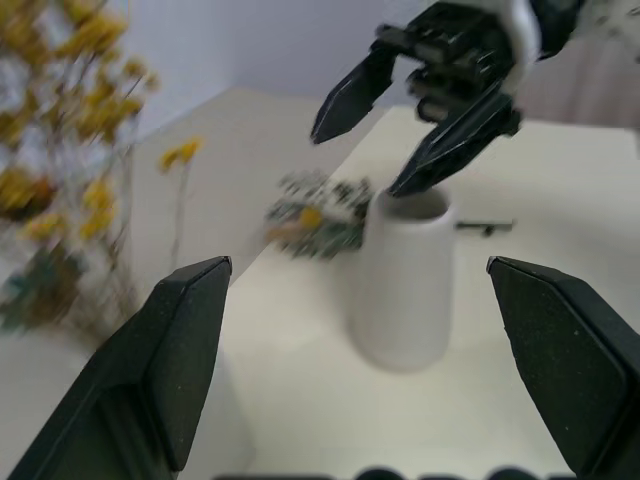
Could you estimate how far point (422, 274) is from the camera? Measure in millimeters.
Around 261 mm.
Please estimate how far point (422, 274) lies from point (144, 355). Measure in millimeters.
Around 222 mm.
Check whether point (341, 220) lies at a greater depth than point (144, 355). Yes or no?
Yes.
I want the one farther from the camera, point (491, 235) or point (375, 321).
Point (491, 235).
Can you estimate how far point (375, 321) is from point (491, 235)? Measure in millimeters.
Around 222 mm.
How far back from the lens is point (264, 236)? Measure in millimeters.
Around 474 mm.
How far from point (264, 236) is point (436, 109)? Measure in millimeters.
Around 294 mm.
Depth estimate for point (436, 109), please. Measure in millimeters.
Around 220 mm.
